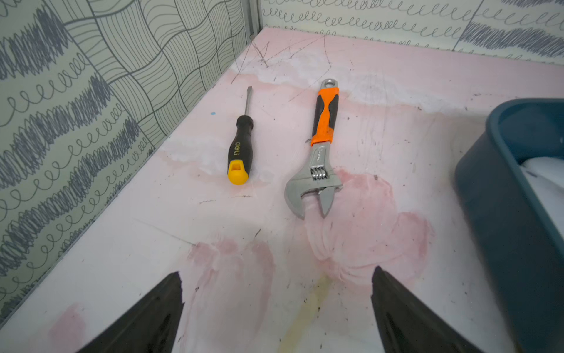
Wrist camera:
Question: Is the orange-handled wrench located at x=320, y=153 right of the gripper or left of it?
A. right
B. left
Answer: A

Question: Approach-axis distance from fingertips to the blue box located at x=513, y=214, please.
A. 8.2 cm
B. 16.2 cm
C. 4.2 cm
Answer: C

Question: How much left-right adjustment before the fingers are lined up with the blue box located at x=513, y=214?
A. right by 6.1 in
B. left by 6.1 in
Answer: A

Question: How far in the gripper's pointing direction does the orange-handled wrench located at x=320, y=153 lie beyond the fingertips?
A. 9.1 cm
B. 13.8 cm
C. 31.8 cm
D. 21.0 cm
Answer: B

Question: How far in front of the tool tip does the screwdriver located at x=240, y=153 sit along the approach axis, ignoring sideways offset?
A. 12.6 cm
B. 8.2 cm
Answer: A

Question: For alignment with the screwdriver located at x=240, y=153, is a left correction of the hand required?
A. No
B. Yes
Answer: B

